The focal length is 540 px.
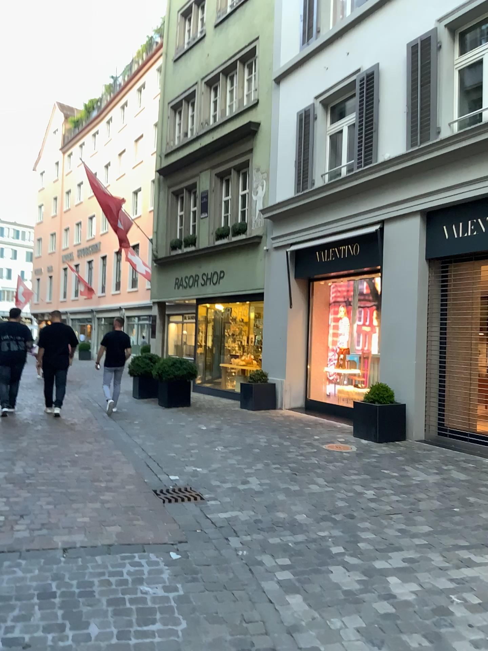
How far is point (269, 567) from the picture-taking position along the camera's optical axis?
10.4 feet

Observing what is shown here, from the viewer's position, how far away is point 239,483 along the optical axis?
4.88 meters

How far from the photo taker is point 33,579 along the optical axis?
281 cm

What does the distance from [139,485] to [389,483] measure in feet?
7.37

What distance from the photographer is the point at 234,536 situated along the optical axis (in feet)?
11.9

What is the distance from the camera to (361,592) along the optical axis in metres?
2.89

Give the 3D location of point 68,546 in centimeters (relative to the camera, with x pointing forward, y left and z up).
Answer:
(328, 106, -139)

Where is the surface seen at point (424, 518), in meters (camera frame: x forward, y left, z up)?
(4.08, -1.37, -1.51)

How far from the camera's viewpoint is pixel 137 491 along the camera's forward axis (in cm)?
455

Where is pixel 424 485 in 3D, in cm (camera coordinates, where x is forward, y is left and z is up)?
(490, -165, -152)

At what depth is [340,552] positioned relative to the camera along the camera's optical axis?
11.2 ft

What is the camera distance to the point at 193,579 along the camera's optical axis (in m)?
2.95

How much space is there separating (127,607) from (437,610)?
5.05 feet

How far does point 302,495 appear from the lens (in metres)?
4.55
